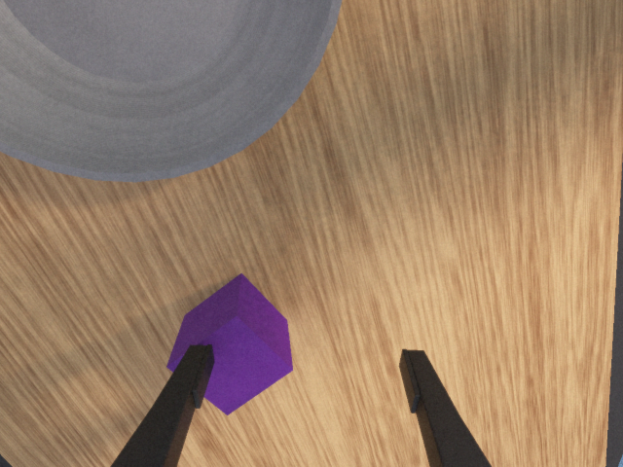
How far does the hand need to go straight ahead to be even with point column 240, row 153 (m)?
0.049
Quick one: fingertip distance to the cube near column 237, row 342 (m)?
0.028
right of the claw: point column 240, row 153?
No
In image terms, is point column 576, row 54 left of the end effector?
No
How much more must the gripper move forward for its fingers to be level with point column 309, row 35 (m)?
0.036
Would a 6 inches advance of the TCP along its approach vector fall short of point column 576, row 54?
No
